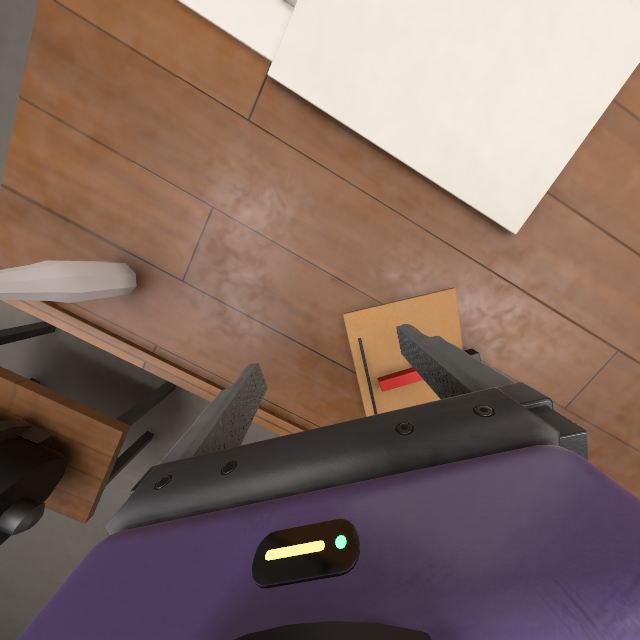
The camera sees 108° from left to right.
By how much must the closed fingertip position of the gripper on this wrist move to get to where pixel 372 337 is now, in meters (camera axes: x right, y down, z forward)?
(0.088, 0.001, 0.238)

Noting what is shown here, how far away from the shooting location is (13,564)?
172.6cm

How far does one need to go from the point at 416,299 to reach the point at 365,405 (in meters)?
0.22

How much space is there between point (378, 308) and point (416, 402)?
20.4cm

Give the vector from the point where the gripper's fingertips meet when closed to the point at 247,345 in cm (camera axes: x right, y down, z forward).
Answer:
(-14.5, 1.8, 25.5)

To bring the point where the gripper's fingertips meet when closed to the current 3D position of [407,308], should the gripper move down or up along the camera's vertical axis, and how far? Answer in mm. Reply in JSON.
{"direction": "up", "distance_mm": 51}

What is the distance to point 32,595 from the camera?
5.907ft

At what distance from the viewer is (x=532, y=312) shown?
1.353ft

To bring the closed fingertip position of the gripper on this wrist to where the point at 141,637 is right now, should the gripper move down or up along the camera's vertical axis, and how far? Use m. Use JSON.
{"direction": "down", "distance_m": 0.018}

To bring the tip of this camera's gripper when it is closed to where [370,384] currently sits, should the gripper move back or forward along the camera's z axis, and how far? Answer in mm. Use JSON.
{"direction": "forward", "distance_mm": 255}

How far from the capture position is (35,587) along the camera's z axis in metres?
1.78

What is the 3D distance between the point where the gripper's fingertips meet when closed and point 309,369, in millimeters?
273

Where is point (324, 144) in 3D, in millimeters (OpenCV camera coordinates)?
(7, -273, 359)

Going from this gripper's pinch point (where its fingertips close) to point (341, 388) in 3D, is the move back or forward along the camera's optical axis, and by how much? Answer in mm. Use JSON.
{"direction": "forward", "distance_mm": 272}

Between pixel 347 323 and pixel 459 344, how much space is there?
0.21 metres

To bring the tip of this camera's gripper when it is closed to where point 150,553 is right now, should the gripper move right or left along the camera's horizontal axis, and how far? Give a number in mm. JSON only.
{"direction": "left", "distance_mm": 42}

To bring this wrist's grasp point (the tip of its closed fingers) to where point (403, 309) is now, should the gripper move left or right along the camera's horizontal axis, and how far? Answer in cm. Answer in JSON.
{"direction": "right", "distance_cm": 14.0}

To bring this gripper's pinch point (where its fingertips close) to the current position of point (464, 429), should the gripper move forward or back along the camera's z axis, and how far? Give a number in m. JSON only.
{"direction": "back", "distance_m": 0.127}

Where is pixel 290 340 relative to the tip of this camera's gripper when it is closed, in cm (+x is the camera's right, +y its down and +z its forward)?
(-6.3, 0.8, 25.1)

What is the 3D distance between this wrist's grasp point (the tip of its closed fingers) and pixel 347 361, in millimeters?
267
